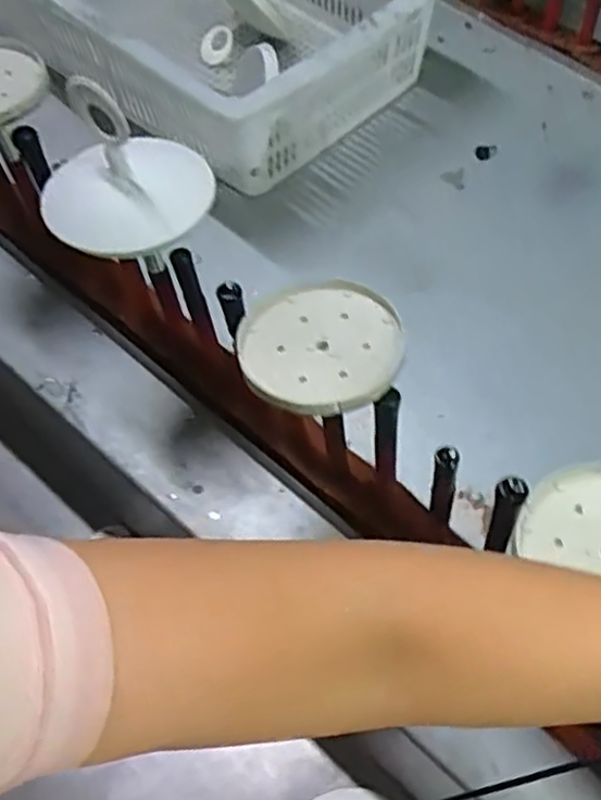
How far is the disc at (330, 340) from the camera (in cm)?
52.2
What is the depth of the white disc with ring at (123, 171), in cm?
54.9
